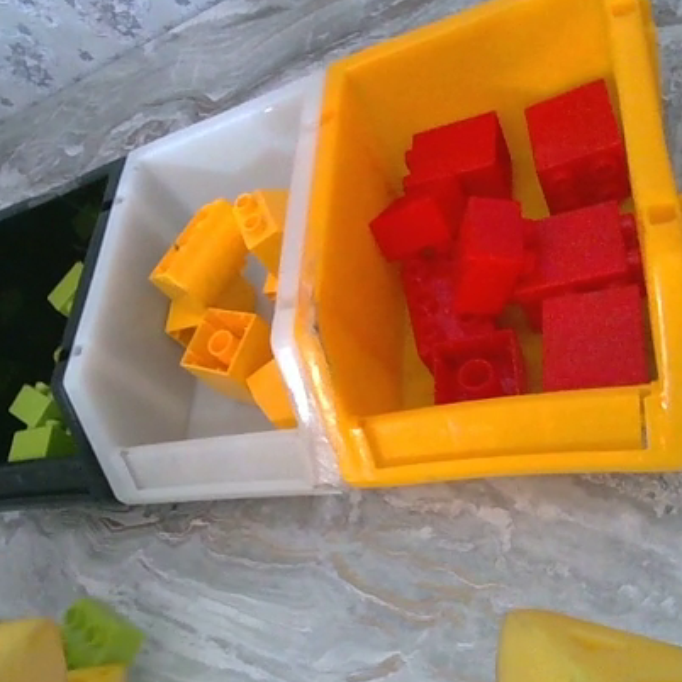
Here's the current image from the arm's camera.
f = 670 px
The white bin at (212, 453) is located 191 millimeters from the end effector's fingertips.
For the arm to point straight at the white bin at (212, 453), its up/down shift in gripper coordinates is 71 millimeters down.
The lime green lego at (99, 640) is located 219 millimeters from the end effector's fingertips.
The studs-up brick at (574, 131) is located 250 millimeters from the end effector's fingertips.
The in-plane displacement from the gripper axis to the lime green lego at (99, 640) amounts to 76 millimeters left and 146 millimeters down.
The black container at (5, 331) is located 364 millimeters from the end effector's fingertips.
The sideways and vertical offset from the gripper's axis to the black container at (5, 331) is 165 millimeters left and 66 millimeters down.
